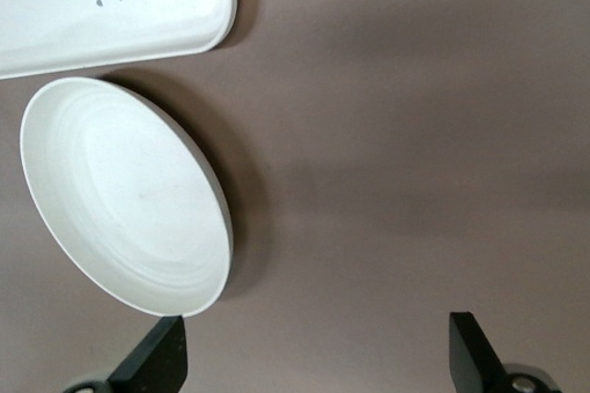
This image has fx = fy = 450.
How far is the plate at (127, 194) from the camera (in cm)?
32.1
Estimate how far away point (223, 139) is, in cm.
30.2
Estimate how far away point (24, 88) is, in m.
0.36
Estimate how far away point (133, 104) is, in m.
0.31
